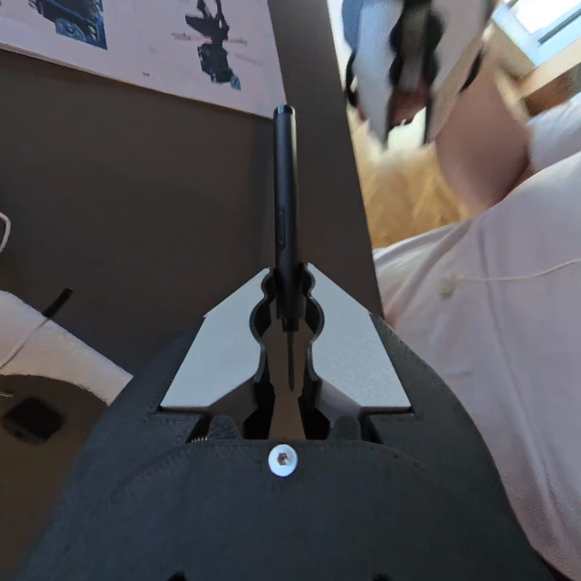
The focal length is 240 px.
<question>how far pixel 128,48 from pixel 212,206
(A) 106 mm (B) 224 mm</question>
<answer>(A) 106 mm</answer>
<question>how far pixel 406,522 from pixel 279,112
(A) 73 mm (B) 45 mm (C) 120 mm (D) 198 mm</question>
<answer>(D) 198 mm</answer>
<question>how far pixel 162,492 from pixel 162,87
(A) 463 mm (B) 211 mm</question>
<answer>(B) 211 mm</answer>
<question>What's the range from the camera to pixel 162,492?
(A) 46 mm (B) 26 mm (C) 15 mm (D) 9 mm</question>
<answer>(A) 46 mm</answer>
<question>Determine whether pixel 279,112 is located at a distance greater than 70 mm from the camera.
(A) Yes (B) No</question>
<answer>(A) Yes</answer>
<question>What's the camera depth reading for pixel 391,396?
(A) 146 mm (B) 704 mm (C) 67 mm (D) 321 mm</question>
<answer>(C) 67 mm</answer>
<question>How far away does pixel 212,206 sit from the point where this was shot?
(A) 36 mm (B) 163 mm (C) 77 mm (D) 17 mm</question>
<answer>(B) 163 mm</answer>
